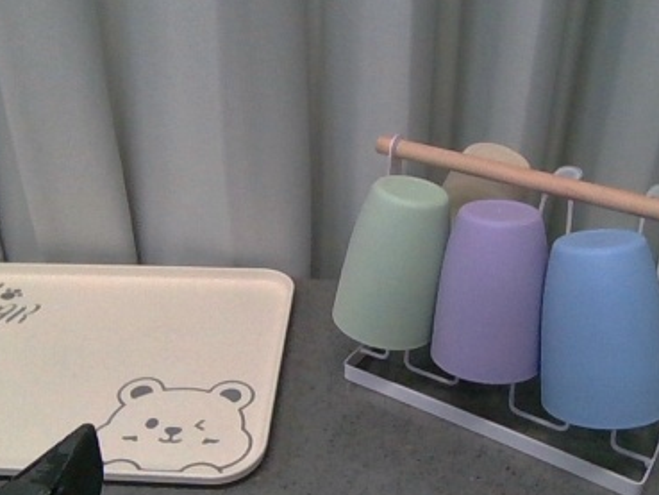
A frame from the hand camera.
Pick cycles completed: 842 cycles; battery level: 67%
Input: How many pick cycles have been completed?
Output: 842 pick cycles have been completed.
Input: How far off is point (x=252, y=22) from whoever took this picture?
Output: ~58.9 cm
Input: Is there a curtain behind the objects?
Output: Yes, there is.
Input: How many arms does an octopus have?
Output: An octopus has eight arms.
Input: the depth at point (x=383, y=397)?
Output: ~53.5 cm
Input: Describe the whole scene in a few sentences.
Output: A cream tray with a cartoon bear drawn on it lies on a dark grey surface, next to a white wire rack with a wooden bar. Green, purple and blue cups hang upside down on the near side of the rack, and a beige one is partly visible behind them. A grey curtain hangs in the background.
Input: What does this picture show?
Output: It shows pastel cups upside down on a rack beside a light tray, in front of a curtain.
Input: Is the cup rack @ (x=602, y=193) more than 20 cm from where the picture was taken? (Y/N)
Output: Y
